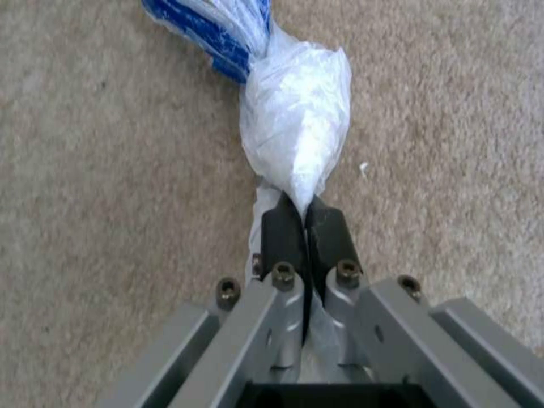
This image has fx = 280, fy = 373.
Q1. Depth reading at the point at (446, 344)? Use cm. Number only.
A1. 6.4

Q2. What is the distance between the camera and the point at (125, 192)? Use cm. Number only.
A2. 12.4

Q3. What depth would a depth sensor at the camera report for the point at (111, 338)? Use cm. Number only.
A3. 11.1

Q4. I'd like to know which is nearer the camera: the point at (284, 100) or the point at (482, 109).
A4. point at (284, 100)

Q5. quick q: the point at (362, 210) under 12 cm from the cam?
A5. No.

